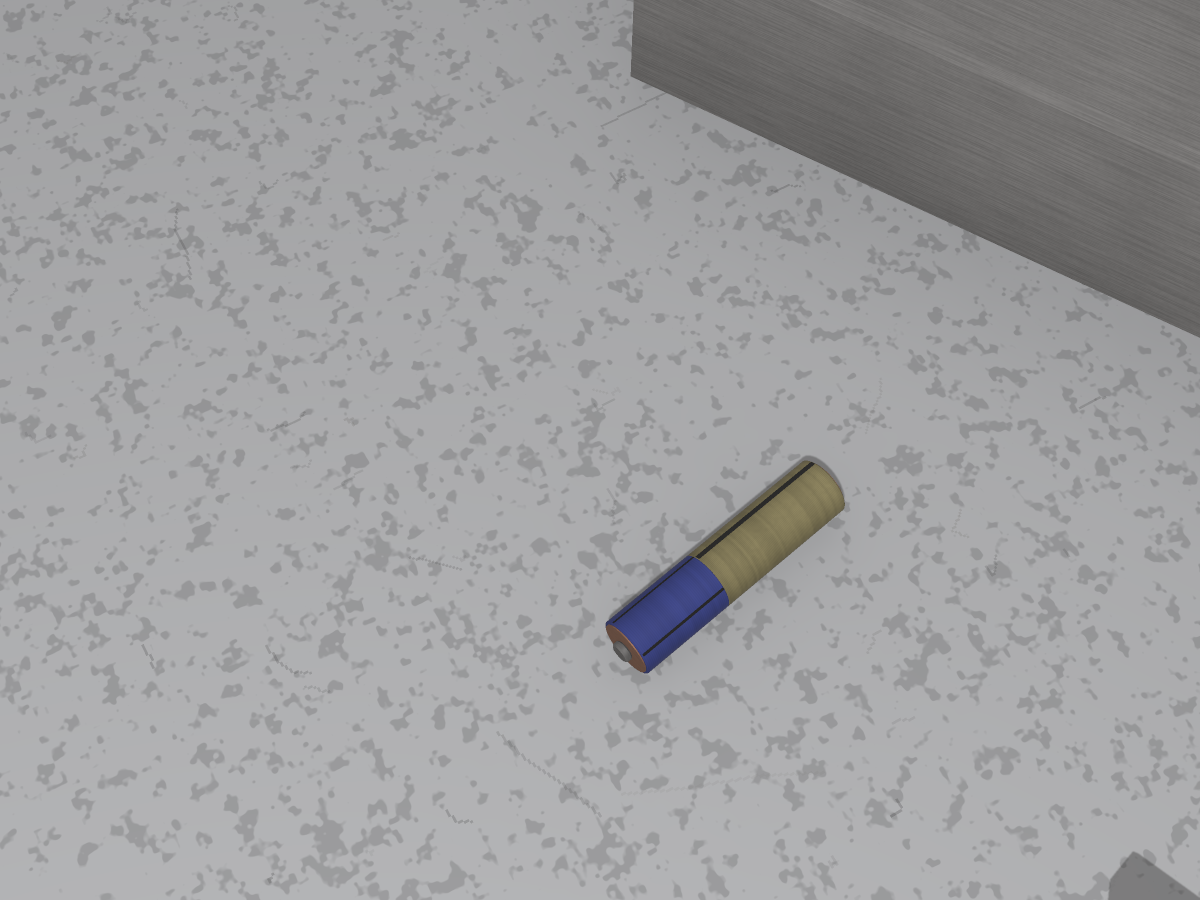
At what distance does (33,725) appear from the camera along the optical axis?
272 millimetres

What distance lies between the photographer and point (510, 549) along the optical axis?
0.29 meters

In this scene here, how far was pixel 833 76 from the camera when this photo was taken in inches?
11.76

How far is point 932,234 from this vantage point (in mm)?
314

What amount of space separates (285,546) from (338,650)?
0.068 feet

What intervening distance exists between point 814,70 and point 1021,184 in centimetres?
4.1

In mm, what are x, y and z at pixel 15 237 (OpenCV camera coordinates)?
(-106, -39, 312)

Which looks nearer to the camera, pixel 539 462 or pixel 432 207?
pixel 539 462

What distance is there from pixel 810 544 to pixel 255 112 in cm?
13.3

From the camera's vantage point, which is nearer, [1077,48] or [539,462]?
[539,462]

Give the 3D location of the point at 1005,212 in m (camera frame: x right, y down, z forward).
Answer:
(0.072, -0.042, 0.305)

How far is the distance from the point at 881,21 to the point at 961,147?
0.03 metres

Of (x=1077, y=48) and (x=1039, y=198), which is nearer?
(x=1039, y=198)

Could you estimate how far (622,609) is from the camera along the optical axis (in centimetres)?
27.3

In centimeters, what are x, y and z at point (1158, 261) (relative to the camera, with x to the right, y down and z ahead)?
(9.5, -3.2, 29.4)

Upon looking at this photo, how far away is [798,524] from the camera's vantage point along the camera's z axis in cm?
27.8

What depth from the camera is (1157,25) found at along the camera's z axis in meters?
0.33

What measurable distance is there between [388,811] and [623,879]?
38 mm

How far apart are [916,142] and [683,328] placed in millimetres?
52

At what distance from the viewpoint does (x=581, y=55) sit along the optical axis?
0.33 metres

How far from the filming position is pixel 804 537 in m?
0.28
